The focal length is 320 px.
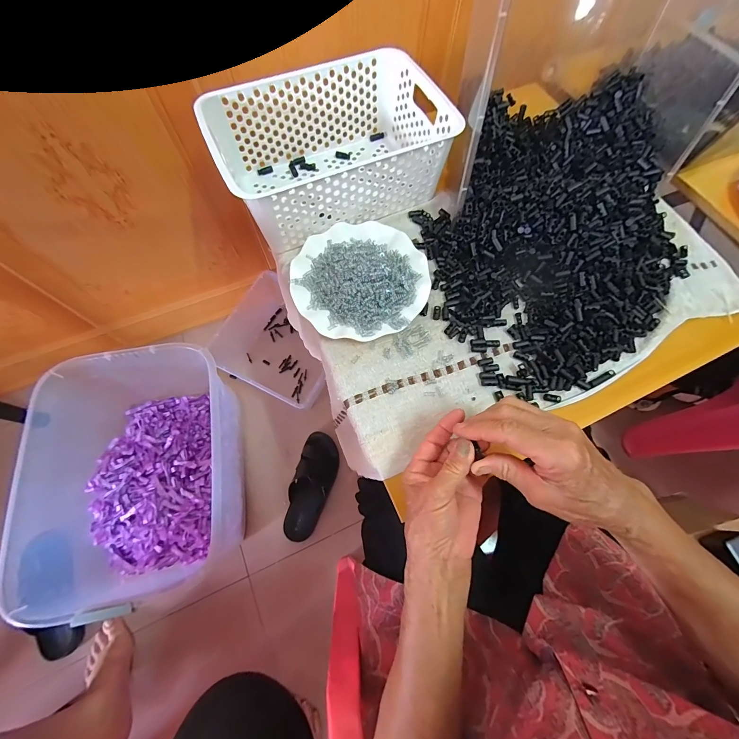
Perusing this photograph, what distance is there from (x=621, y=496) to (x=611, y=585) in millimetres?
236

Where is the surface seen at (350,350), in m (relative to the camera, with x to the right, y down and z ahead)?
(-0.024, -0.024, 0.421)

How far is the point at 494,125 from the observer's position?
17.98 inches

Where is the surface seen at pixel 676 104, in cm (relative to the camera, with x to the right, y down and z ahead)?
(53.1, -45.9, 56.2)

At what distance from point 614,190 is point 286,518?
0.87 metres

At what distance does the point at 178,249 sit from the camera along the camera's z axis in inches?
28.32

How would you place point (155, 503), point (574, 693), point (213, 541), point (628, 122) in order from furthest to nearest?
point (155, 503), point (213, 541), point (628, 122), point (574, 693)

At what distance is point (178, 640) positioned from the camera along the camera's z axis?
75.6 centimetres

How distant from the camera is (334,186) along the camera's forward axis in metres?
0.40

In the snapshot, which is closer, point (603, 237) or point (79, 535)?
point (603, 237)

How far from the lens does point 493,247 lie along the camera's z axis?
45.2cm

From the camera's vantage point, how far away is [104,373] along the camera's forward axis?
2.510 ft

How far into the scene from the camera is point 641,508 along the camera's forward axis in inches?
10.14

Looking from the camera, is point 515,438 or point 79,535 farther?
point 79,535

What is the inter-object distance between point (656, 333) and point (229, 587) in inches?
37.69

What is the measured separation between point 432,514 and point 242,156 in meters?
0.56

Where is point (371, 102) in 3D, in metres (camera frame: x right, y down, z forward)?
(0.003, -0.424, 0.516)

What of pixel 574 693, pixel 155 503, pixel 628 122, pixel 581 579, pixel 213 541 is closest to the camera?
pixel 574 693

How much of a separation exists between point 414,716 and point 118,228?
0.85m

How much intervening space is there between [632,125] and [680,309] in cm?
26.1

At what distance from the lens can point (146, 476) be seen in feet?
2.38

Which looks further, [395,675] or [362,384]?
[362,384]

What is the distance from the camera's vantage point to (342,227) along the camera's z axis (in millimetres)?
470
